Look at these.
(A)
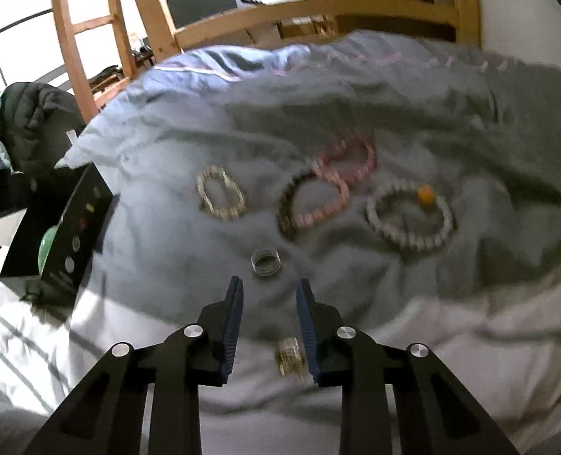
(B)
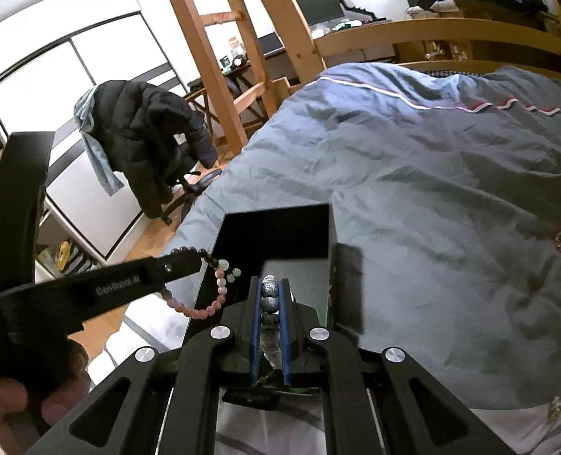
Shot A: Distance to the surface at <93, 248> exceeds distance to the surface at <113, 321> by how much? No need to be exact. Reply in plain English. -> The surface at <93, 248> is 7 cm farther back.
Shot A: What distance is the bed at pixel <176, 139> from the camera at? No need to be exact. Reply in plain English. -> It's 30 cm away.
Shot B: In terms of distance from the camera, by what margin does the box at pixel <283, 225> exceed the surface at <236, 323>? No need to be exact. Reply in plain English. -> About 17 cm.
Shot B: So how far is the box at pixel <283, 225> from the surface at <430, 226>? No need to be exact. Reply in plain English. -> About 16 cm.
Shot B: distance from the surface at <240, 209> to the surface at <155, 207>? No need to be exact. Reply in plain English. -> I get 118 cm.
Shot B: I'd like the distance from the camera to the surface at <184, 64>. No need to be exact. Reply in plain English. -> It's about 197 cm away.
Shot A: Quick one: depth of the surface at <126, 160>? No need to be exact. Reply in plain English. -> Roughly 32 cm.
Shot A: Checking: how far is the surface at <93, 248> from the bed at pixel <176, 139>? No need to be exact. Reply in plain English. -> Close to 18 cm.
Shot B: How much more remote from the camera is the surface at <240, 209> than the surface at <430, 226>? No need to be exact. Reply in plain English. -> 10 cm behind.
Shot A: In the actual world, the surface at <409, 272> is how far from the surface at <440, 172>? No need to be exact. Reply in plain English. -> It's about 11 cm.
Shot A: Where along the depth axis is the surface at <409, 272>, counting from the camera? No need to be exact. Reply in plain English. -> It's roughly 15 cm from the lens.
